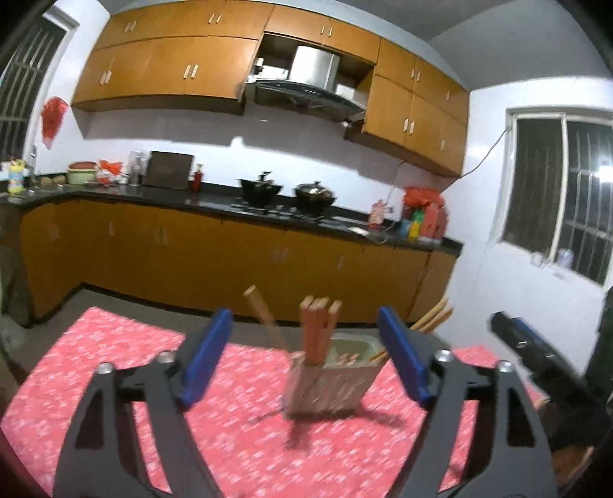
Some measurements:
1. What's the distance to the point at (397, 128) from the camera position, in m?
The camera's distance to the point at (397, 128) comes out to 1.58 m.
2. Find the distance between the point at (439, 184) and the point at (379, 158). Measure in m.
Straight-line distance, the point at (439, 184) to the point at (379, 158): 0.75 m.
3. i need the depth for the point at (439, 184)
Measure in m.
The camera sees the point at (439, 184) at a depth of 2.13 m.
